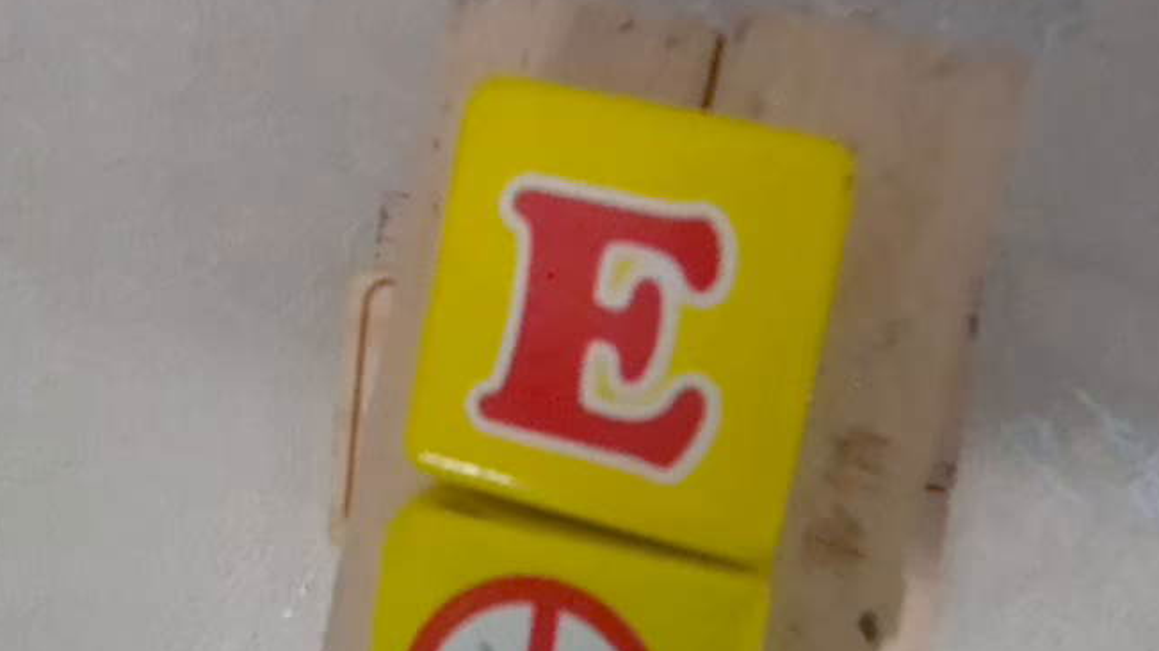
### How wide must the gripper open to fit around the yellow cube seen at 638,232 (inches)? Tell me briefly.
Close to 1.1 inches.

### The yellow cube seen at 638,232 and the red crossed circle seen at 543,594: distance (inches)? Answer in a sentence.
It comes to 1.0 inches.

